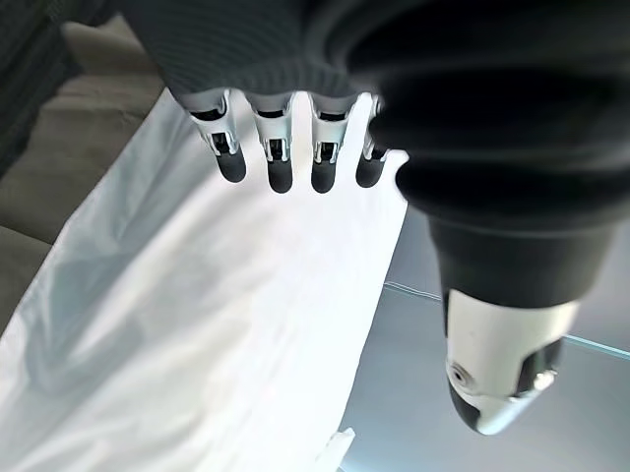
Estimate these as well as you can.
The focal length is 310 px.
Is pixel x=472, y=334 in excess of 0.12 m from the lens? no
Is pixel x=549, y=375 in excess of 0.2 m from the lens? no
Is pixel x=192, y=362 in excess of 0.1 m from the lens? yes
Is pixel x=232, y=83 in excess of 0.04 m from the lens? yes
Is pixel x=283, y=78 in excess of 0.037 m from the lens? yes
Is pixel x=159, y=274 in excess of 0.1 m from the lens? yes
